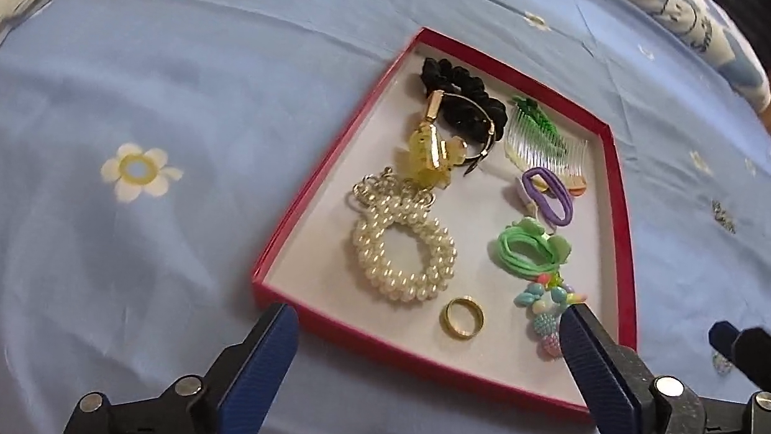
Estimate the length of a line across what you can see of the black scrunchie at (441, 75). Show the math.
True span ~ 9.0 cm
Opposite edges: (424, 60), (501, 137)
Apparent span = sqrt((501 - 424)**2 + (137 - 60)**2) = 109 px
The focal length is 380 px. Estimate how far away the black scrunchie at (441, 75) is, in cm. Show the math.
Distance from the camera = focal length * true span / apparent span = 380 * 9.0 / 109 = 31.4 cm
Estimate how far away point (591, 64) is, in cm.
49.3
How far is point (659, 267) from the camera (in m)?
0.305
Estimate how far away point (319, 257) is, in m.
0.195
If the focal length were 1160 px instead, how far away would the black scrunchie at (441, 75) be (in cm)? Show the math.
Distance from the camera = focal length * true span / apparent span = 1160 * 9.0 / 109 = 95.8 cm
